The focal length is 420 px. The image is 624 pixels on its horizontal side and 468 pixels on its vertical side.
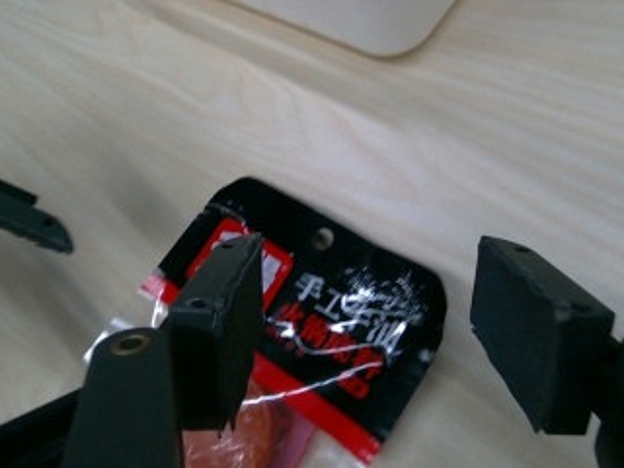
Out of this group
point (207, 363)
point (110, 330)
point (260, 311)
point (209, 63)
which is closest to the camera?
point (207, 363)

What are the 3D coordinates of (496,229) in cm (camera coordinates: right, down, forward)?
(7.1, -0.2, 16.0)

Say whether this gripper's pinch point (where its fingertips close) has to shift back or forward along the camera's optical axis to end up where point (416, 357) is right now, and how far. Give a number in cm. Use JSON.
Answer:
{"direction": "forward", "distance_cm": 3.1}

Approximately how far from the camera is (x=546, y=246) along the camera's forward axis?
0.499 ft

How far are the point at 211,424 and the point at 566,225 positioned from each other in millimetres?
142

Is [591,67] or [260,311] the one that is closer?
[260,311]

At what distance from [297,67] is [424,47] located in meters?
0.064

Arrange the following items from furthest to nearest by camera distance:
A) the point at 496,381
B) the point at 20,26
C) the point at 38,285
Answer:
1. the point at 20,26
2. the point at 38,285
3. the point at 496,381

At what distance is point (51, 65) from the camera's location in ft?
0.933

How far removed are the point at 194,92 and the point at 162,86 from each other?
2.3 centimetres

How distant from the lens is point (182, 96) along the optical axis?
236mm

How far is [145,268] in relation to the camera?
0.662 ft

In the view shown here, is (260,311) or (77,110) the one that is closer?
(260,311)

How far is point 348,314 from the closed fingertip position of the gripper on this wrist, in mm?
47

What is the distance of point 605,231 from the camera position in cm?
14.8

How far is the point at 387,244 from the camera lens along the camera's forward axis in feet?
0.560

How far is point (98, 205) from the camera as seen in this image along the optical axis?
22.6 centimetres

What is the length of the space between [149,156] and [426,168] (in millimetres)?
144

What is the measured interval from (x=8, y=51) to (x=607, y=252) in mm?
383

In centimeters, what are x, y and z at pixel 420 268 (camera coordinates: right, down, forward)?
(4.0, 1.3, 15.6)

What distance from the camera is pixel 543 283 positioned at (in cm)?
7.6

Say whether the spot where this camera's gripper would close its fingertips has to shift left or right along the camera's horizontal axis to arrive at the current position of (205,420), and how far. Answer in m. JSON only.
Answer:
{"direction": "left", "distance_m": 0.031}

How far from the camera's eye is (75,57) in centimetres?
28.0

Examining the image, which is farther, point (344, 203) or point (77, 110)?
point (77, 110)

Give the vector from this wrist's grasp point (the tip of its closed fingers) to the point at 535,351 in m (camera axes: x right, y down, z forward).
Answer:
(0.028, 0.013, -0.037)

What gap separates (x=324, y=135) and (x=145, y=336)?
14.8 centimetres

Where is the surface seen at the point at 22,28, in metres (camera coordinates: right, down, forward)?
(-0.209, -0.149, 0.312)
